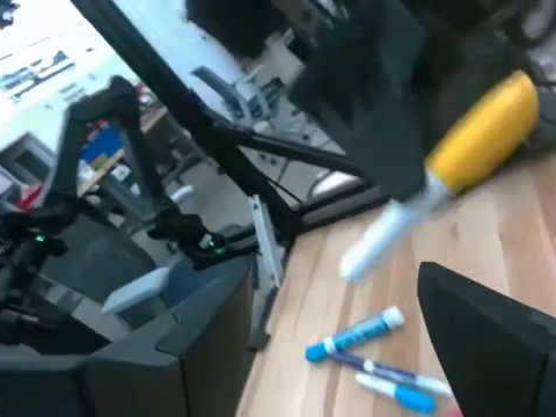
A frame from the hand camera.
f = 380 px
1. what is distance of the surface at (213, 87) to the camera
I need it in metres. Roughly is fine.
3.40 meters
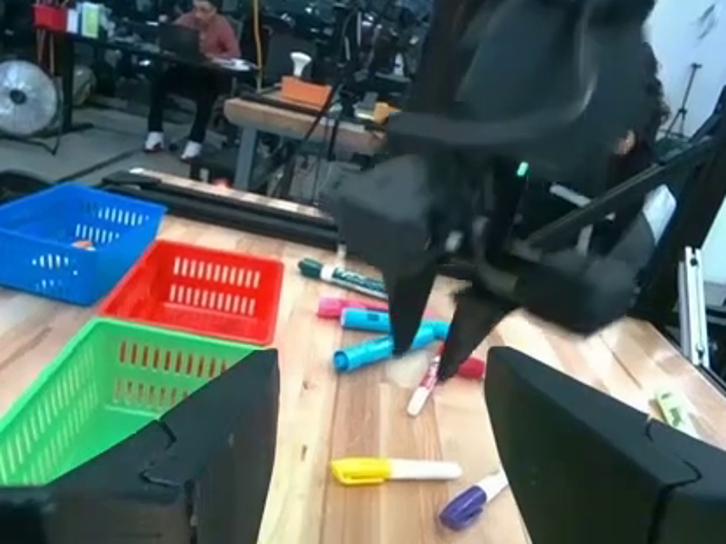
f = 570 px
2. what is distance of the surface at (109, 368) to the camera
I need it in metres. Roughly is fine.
0.34 meters
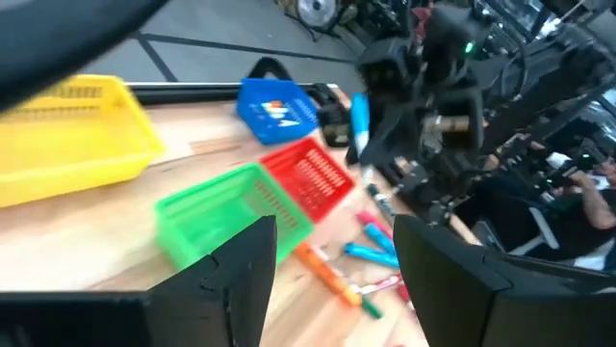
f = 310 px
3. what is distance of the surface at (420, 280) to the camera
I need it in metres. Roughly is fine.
0.09 meters
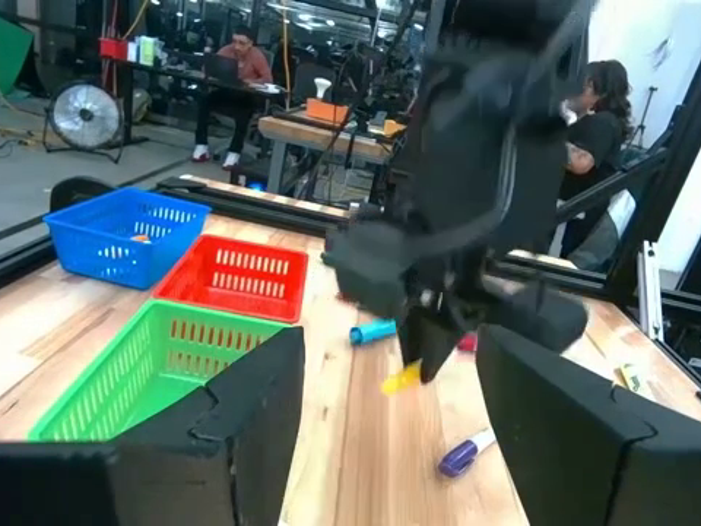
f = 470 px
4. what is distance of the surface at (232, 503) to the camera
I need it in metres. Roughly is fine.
0.06 meters
